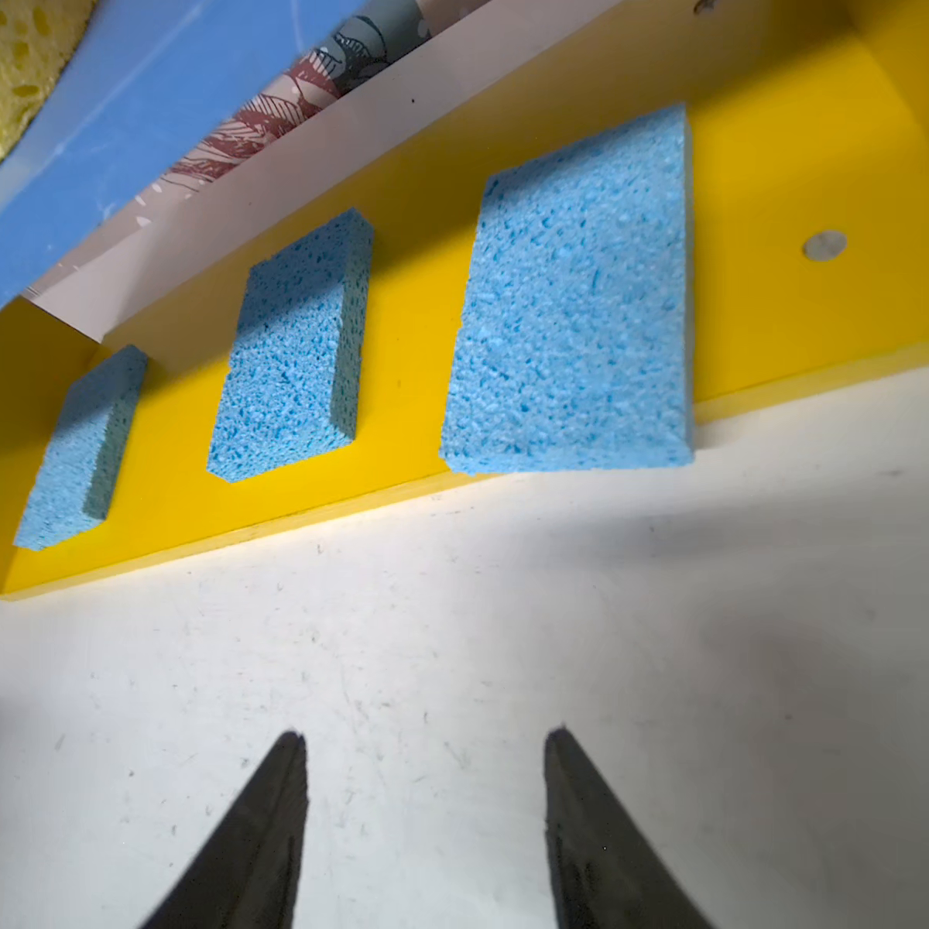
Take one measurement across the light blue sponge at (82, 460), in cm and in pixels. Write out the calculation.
True span ~ 12.3 cm
Endpoints: (54, 544), (119, 351)
Span in pixels = sqrt((119 - 54)**2 + (544 - 351)**2) = 204 px
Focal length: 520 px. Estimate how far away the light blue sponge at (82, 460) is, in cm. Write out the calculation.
Depth = focal length * true span / span in pixels = 520 * 12.3 / 204 = 31.4 cm
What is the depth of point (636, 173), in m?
0.174
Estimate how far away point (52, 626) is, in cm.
31.5
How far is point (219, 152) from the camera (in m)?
0.488
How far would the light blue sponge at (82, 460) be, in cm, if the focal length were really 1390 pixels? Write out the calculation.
Depth = focal length * true span / span in pixels = 1390 * 12.3 / 204 = 83.8 cm
